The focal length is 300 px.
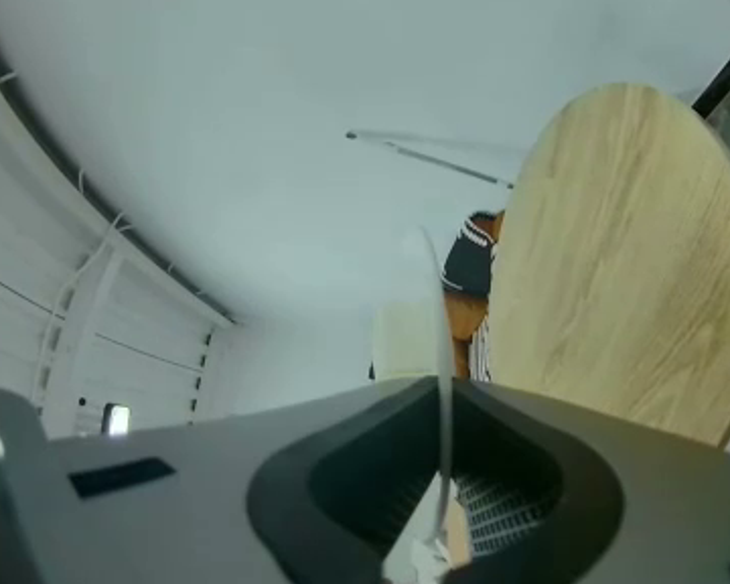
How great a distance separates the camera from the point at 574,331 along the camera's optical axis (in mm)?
322

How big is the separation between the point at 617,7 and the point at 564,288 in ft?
2.236

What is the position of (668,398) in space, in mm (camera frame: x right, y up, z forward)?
(227, -100, 166)

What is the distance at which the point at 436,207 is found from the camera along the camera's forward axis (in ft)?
3.933

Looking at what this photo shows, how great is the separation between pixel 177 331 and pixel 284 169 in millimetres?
2540

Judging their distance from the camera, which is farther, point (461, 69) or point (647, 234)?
point (461, 69)

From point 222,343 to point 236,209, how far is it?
243.6cm

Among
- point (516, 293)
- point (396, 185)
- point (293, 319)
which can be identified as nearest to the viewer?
point (516, 293)

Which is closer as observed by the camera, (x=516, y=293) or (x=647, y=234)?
(x=647, y=234)

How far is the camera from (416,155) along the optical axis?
937 mm

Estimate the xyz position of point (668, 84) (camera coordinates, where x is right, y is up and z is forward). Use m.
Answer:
(0.801, 0.551, 0.438)

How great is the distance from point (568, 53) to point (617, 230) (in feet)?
2.004

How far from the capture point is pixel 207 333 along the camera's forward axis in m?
3.510

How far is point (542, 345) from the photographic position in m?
0.406

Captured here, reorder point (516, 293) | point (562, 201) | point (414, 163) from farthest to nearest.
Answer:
point (414, 163) → point (516, 293) → point (562, 201)

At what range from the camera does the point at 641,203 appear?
202 mm

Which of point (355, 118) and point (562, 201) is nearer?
point (562, 201)

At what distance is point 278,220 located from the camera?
4.897 feet

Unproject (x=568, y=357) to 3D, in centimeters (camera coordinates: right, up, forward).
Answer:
(24.8, -9.4, 33.2)

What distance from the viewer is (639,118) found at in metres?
0.191

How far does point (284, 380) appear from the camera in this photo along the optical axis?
329.0cm

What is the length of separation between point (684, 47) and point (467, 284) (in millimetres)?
1446

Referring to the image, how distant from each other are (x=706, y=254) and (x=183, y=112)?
133.7cm
